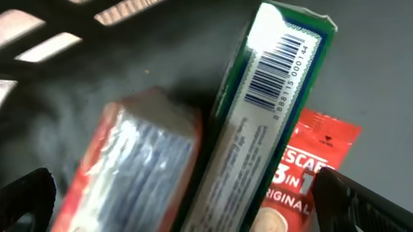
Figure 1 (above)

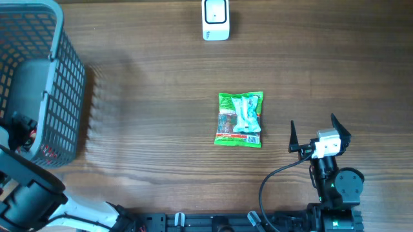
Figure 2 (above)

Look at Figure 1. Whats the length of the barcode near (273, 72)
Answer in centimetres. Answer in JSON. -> {"answer_cm": 2.3}
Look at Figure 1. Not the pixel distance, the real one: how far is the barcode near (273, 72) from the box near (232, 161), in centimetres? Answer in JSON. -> {"answer_cm": 3.0}
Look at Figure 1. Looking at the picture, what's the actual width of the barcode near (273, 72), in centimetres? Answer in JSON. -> {"answer_cm": 1.0}
